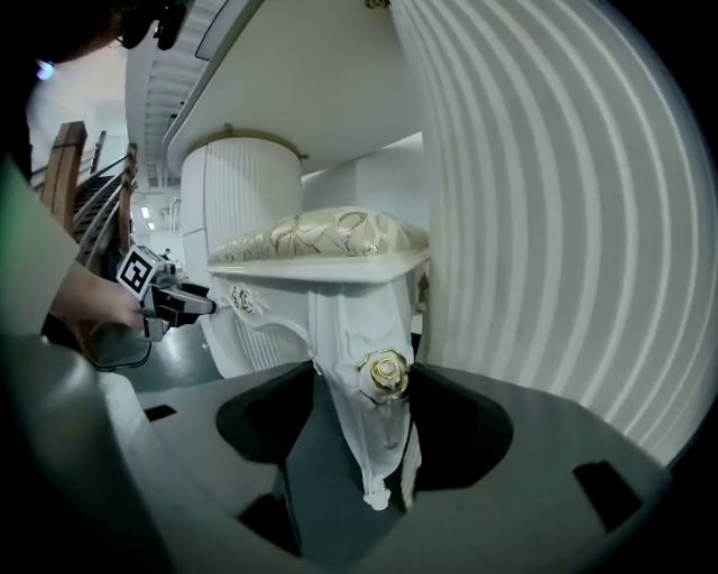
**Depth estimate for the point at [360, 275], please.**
75 mm

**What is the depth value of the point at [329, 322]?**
81 mm

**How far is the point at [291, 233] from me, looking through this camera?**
85 mm

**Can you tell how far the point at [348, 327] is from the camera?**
76 mm

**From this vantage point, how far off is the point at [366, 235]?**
65 mm

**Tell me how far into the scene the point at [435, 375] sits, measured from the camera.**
68 mm

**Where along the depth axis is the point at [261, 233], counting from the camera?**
109 mm

